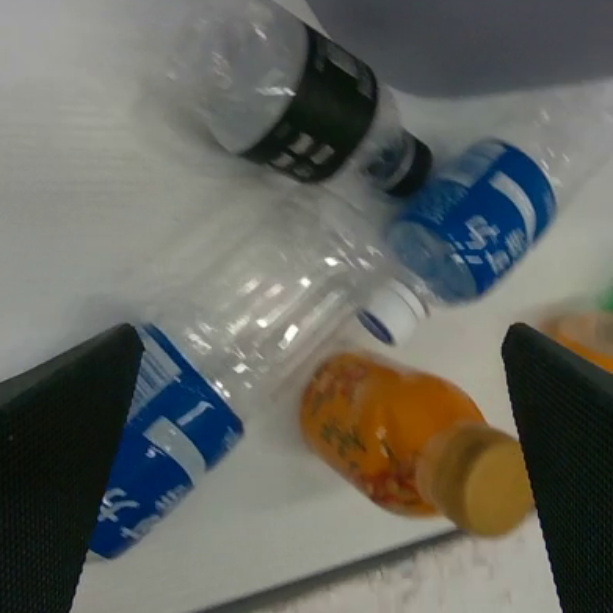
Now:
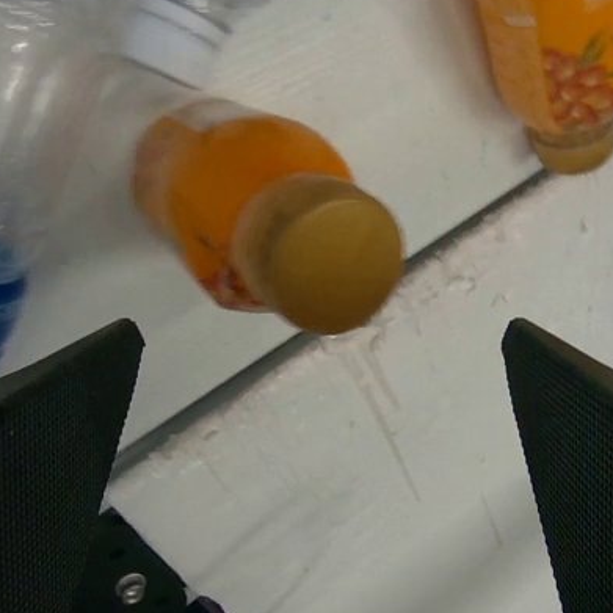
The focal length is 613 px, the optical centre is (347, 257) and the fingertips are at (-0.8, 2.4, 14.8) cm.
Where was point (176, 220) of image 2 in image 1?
[369, 424]
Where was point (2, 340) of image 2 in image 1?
[217, 464]
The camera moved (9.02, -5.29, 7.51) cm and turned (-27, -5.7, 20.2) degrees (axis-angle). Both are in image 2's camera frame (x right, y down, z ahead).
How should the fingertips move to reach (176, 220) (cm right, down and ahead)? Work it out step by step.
Same point in image 1: (369, 424)
Lens distortion: small
With the camera's turn undone = (369, 424) rotated by (27, 5.7, -20.2) degrees = (435, 106)
Shift in x = 435 - 176 = 259 px
Pixels from centre = 435 - 347 = 88 px
Depth = (focal length · move right - pixels from centre · move ahead) / shift = (613 · 9.02 - 88 · 7.51) / 259 = (5529.26 - 660.88) / 259 = 4868.38 / 259 = 18.8 cm
Right of the camera = (x - centre x) · depth / focal length = (176 - 347) · 18.8 / 613 = -5.2 cm
Down from the camera = (y - centre y) · depth / focal length = (220 - 257) · 18.8 / 613 = -1.1 cm
From the fingertips = (right, down, depth) - fingertips = (-5.2, -1.1, 18.8) - (-0.8, 2.4, 14.8) = (-4.4, -3.5, 4.0) cm
Between the fingers? no
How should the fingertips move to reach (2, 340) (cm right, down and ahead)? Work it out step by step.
Same point in image 1: (217, 464)
Lens distortion: small
With the camera's turn undone = (217, 464) rotated by (27, 5.7, -20.2) degrees = (309, 191)
Shift in x = 309 - 2 = 307 px
Pixels from centre = 309 - 347 = -38 px
Depth = (focal length · move right - pixels from centre · move ahead) / shift = (613 · 9.02 - (-38) · 7.51) / 307 = (5529.26 - (-285.38)) / 307 = 5814.64 / 307 = 18.9 cm
Right of the camera = (x - centre x) · depth / focal length = (2 - 347) · 18.9 / 613 = -10.6 cm
Down from the camera = (y - centre y) · depth / focal length = (340 - 257) · 18.9 / 613 = 2.6 cm
From the fingertips = (right, down, depth) - fingertips = (-10.6, 2.6, 18.9) - (-0.8, 2.4, 14.8) = (-9.8, 0.2, 4.1) cm
Between the fingers? no
